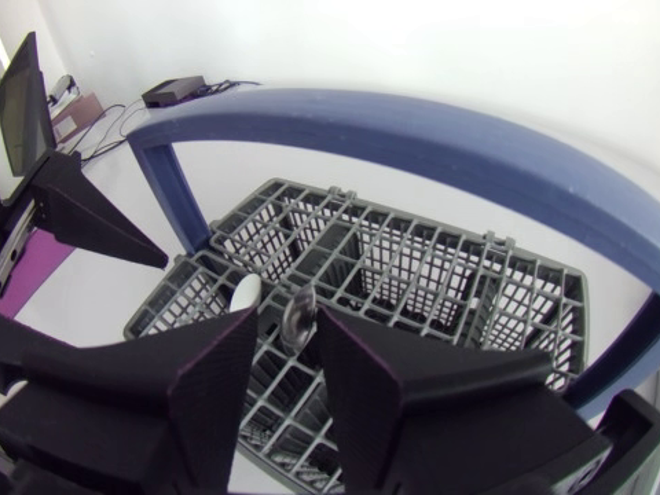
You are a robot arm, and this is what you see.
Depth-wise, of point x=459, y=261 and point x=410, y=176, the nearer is point x=459, y=261.
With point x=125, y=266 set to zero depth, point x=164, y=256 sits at -21 cm.
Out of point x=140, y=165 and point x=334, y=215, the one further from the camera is point x=334, y=215.
